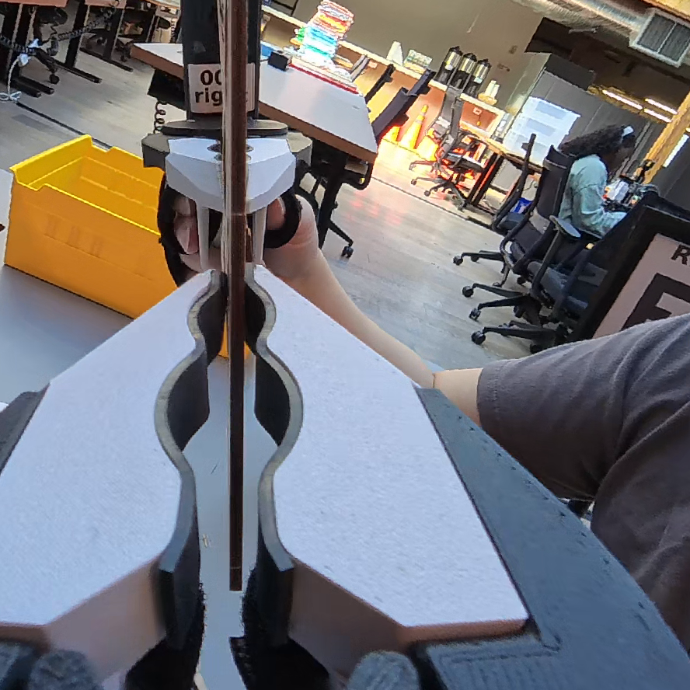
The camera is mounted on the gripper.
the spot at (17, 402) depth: 87 mm
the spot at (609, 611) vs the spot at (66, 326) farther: the spot at (66, 326)
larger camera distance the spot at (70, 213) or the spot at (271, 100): the spot at (271, 100)
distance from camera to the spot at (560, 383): 499 mm
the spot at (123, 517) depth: 73 mm
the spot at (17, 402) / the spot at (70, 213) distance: 526 mm
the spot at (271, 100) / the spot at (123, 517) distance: 1943 mm
